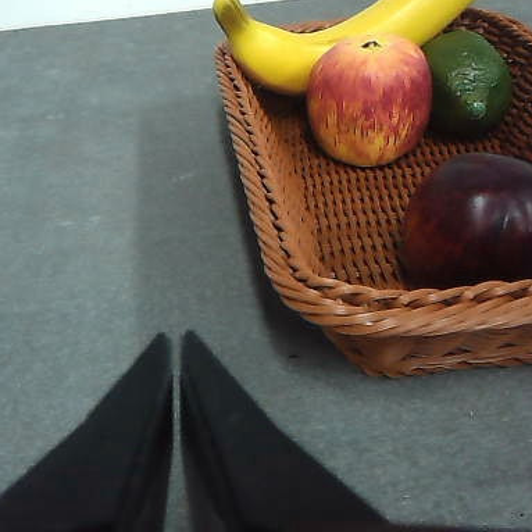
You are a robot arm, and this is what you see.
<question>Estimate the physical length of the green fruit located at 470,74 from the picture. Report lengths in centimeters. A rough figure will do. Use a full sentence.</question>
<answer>The maximum extent of the green fruit located at 470,74 is roughly 7 cm.</answer>
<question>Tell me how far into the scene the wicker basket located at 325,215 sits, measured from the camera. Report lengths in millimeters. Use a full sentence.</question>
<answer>Along the camera's viewing axis, the wicker basket located at 325,215 is 336 mm out.</answer>
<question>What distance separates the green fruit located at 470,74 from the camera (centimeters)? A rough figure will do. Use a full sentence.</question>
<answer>From the viewpoint of this photo, the green fruit located at 470,74 is 36 cm away.</answer>
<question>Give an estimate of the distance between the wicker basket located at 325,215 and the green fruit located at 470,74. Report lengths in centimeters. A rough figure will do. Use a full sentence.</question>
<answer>From the wicker basket located at 325,215 to the green fruit located at 470,74 it is 12 cm.</answer>
